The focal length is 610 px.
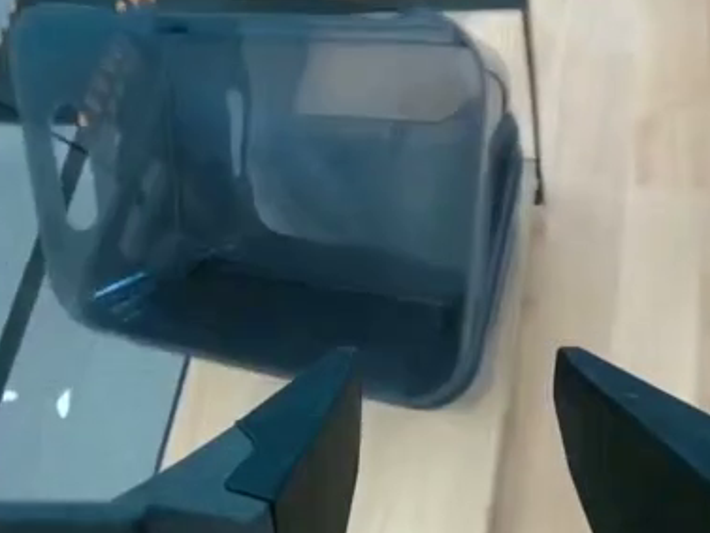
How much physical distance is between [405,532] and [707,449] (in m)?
0.264

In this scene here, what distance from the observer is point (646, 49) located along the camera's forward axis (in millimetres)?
397

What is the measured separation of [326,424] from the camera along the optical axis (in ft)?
0.259

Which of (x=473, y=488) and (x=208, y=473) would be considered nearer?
(x=208, y=473)

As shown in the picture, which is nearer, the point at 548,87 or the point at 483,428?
the point at 483,428

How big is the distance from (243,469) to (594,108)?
1.291 ft

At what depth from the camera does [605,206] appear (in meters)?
0.372

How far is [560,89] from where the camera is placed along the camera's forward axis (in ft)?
1.343

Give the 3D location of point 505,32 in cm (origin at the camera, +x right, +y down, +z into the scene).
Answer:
(11.1, -17.0, 43.9)

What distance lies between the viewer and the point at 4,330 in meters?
1.736

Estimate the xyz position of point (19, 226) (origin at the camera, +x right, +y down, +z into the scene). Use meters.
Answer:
(-0.975, -0.115, 1.854)

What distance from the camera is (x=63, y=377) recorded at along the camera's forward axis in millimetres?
1619

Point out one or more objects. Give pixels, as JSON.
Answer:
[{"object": "grey basket", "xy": [268, 196]}]

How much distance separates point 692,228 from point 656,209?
0.024 metres

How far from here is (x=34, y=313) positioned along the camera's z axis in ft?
5.670

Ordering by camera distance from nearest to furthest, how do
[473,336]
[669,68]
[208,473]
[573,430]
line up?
[208,473]
[573,430]
[473,336]
[669,68]

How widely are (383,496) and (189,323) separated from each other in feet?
0.433

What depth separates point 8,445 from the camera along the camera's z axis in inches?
63.22
